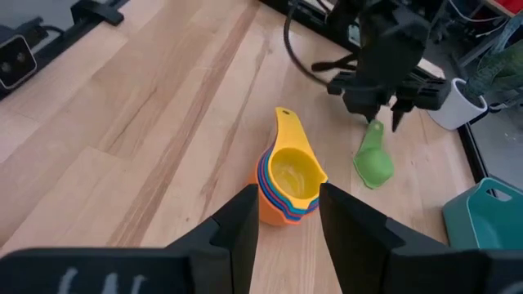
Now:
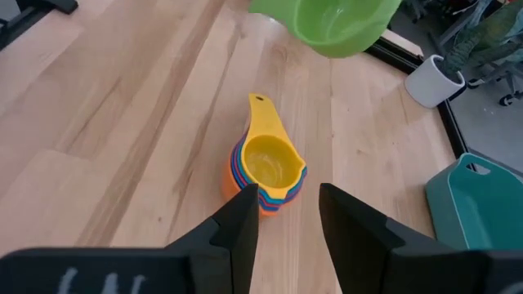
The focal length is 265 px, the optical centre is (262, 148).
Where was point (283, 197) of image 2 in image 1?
[305, 207]
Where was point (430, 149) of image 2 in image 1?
[449, 172]
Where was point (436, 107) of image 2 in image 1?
[457, 130]
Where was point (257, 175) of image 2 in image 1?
[283, 185]
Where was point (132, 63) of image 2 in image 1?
[168, 72]
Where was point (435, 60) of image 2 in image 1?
[458, 83]
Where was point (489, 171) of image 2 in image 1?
[510, 197]
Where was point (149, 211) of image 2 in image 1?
[178, 212]
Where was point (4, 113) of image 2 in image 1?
[57, 112]
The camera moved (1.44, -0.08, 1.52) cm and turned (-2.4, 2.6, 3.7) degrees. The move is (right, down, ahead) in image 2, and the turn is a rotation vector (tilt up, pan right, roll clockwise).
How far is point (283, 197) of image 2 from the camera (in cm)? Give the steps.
Match in image 1: (305, 207)
Lens distortion: small
With the camera's turn undone = (305, 207) rotated by (2.4, -2.6, -3.7) degrees = (296, 193)
Shift in x = 296 - 283 = 13 px
Pixels from centre = 296 - 262 = 34 px
Depth = (focal length * move right - pixels from centre * move ahead) / shift = (265 * 1.44 - 34 * 1.52) / 13 = (381.6 - 51.68) / 13 = 329.92 / 13 = 25.4 cm
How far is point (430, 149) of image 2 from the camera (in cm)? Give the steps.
Match in image 1: (449, 172)
Lens distortion: small
With the camera's turn undone = (449, 172) rotated by (2.4, -2.6, -3.7) degrees = (432, 149)
Shift in x = 432 - 430 = 2 px, too small to triangulate
Estimated depth: about 50.1 cm
